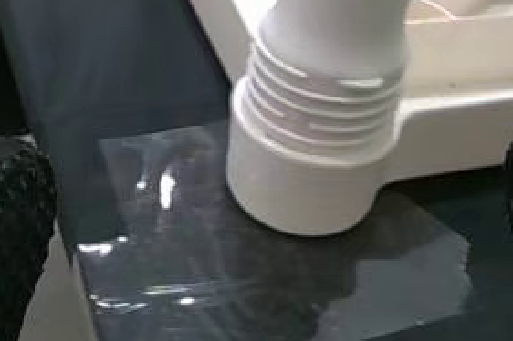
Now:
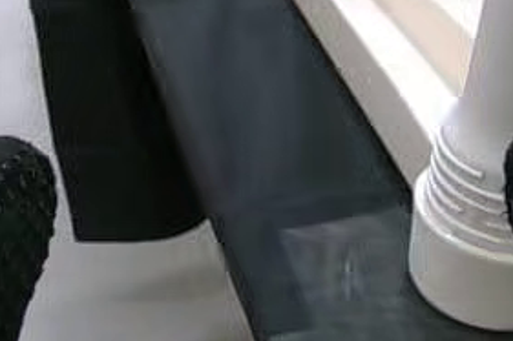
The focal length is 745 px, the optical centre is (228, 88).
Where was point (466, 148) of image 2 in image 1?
[286, 47]
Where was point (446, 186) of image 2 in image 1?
[264, 88]
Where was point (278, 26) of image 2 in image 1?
out of view
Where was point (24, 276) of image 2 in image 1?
on the gripper
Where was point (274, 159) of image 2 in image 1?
[105, 68]
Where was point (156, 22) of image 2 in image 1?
out of view
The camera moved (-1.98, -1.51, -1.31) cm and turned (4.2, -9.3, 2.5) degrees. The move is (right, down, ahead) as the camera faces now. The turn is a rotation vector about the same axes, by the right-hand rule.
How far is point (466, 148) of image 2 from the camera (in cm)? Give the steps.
Match in image 1: (286, 47)
Lens distortion: small
Without the rotation = (286, 47) rotated by (-4.2, 9.3, -2.5) degrees = (409, 96)
Shift in x = 409 − 466 = -57 px
Pixels from centre = 409 − 228 = 181 px
Depth = (focal length × move right − pixels from centre × move ahead) / shift = (745 × (-1.98) − 181 × (-1.31)) / (-57) = (-1475.1 − (-237.11)) / (-57) = -1237.99 / (-57) = 21.7 cm
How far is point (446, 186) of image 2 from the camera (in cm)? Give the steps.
Match in image 1: (264, 88)
Lens distortion: small
Without the rotation = (264, 88) rotated by (-4.2, 9.3, -2.5) degrees = (389, 139)
Shift in x = 389 − 446 = -57 px
Pixels from centre = 389 − 228 = 161 px
Depth = (focal length × move right − pixels from centre × move ahead) / shift = (745 × (-1.98) − 161 × (-1.31)) / (-57) = (-1475.1 − (-210.91)) / (-57) = -1264.19 / (-57) = 22.2 cm
